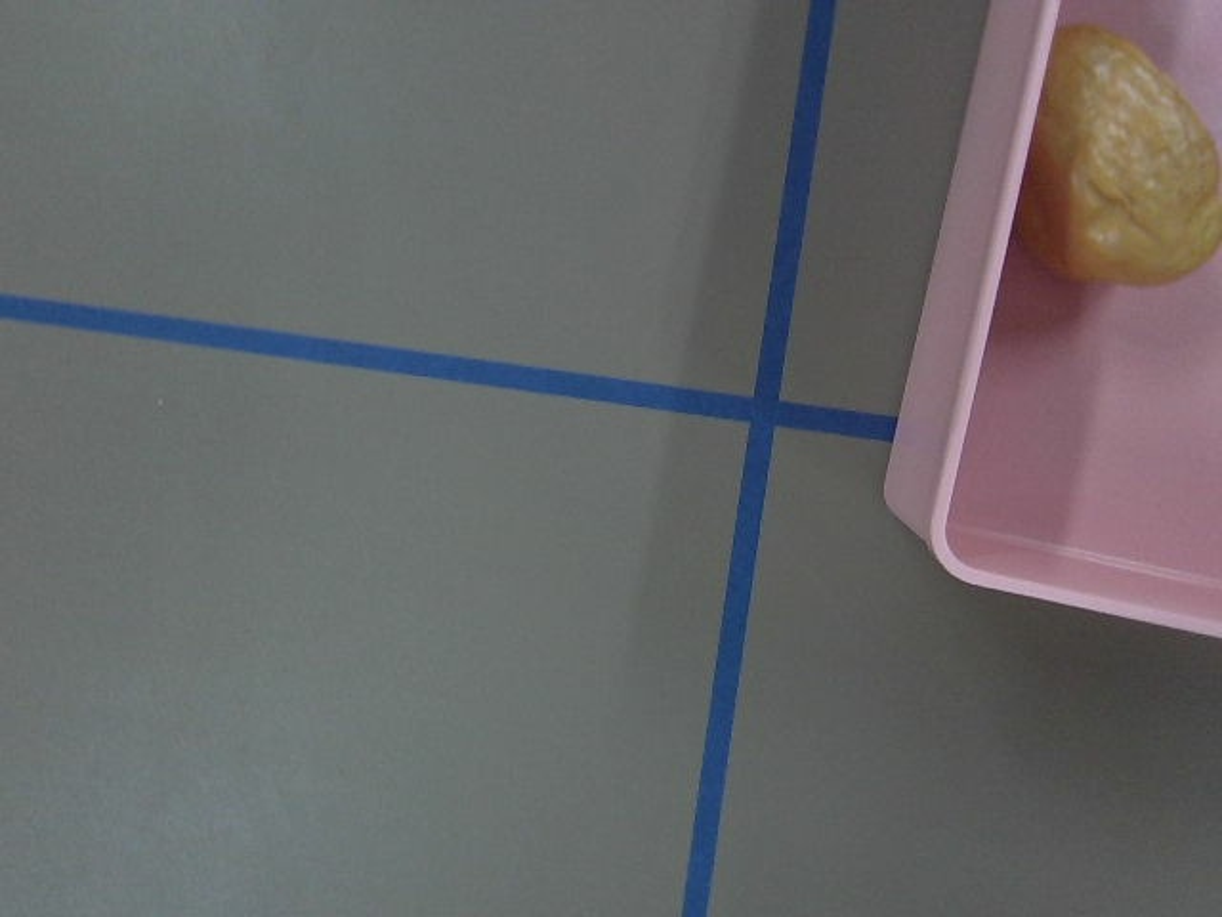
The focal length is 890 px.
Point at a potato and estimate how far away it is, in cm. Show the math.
Position in the image: (1117, 165)
Edge pixels: (1108, 283), (1151, 64)
Size in the image = √((1151 − 1108)² + (283 − 64)²) = 223 px
True size ≈ 7.1 cm
Distance from the camera = focal length × true size / size in the image = 890 × 7.1 / 223 = 28.3 cm
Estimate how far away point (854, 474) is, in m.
0.35
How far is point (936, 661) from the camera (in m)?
0.35
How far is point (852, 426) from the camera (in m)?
0.35
